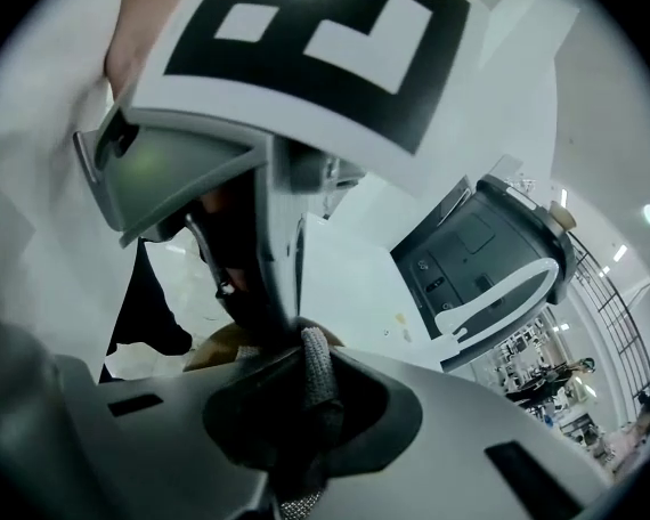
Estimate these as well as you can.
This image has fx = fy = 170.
[request] Looking at this photo, what's the depth of point (x=436, y=346)? No need to be exact. Use a full sentence.
[reply] In camera coordinates, point (x=436, y=346) has a depth of 341 millimeters.
[request] Give me the depth of the grey knitted cloth at pixel (x=316, y=375). No need to be exact. Use a full sentence.
[reply] The distance from the camera to the grey knitted cloth at pixel (x=316, y=375) is 61 millimeters.
[request] Using depth, how far is the bowl at pixel (x=216, y=344) from the grey knitted cloth at pixel (x=316, y=375)? No need to be exact. Use a full sentence.
[reply] From the bowl at pixel (x=216, y=344) to the grey knitted cloth at pixel (x=316, y=375) it is 91 millimeters.
[request] Checking: how far is the bowl at pixel (x=216, y=344) from my camera right now? No need to be exact. Use a full sentence.
[reply] The bowl at pixel (x=216, y=344) appears at a camera distance of 106 millimeters.
[request] Which one is more in the foreground, point (x=396, y=262) or point (x=237, y=339)? Use a full sentence.
[reply] Checking point (x=396, y=262) against point (x=237, y=339), the one with less depth is point (x=237, y=339).
